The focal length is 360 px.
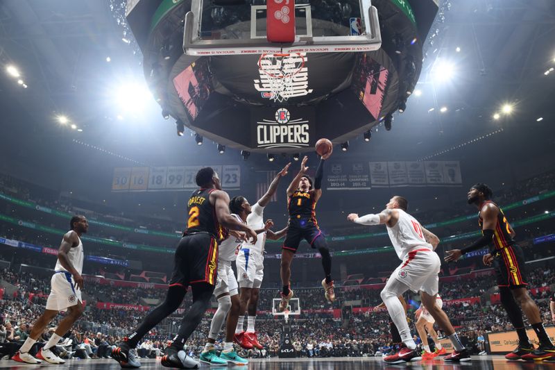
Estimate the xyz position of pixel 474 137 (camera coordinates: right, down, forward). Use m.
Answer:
(16.09, -3.90, 29.19)

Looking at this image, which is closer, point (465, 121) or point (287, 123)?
point (287, 123)

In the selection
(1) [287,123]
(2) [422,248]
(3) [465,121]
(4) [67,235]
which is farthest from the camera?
(3) [465,121]

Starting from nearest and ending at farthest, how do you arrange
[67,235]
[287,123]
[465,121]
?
[67,235] < [287,123] < [465,121]

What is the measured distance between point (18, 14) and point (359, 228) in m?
32.2

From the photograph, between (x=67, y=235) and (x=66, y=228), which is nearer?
(x=67, y=235)

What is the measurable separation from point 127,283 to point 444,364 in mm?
33439

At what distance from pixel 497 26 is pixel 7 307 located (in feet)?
96.2

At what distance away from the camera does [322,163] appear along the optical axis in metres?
5.99

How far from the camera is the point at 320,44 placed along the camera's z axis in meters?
5.43

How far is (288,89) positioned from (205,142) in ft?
71.9

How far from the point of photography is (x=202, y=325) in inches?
1099

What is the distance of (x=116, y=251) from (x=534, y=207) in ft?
124

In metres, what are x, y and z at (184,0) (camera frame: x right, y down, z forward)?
(-1.70, -3.36, 6.51)

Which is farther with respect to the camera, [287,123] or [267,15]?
[287,123]

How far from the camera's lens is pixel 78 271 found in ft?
20.2

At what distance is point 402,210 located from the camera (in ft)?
17.9

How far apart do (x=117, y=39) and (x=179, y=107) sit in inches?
518

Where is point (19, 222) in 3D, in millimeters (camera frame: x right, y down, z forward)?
(-19857, 2886, 27594)

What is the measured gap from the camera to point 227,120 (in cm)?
883

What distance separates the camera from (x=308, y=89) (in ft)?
28.0

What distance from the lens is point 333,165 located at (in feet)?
89.2

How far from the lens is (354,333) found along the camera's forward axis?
26.7m
